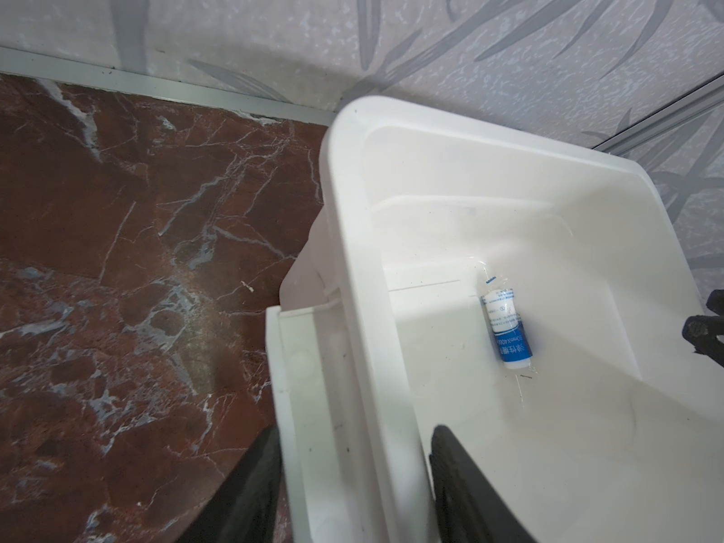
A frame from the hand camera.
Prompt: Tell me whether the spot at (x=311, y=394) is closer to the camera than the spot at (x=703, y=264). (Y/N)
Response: Y

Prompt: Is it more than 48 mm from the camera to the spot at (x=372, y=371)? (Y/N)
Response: Y

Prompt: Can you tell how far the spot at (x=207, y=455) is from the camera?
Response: Around 205 mm.

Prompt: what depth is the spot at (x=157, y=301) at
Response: Its depth is about 213 mm.

